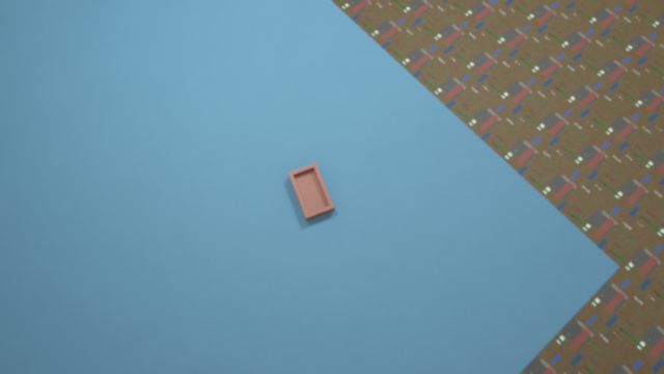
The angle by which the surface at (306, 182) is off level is 0 degrees.
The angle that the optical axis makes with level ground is 69 degrees.
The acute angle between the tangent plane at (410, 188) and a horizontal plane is 0 degrees.
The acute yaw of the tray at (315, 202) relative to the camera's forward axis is 22 degrees.
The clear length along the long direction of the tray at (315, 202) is 7 cm.
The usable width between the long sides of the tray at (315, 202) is 4 cm.
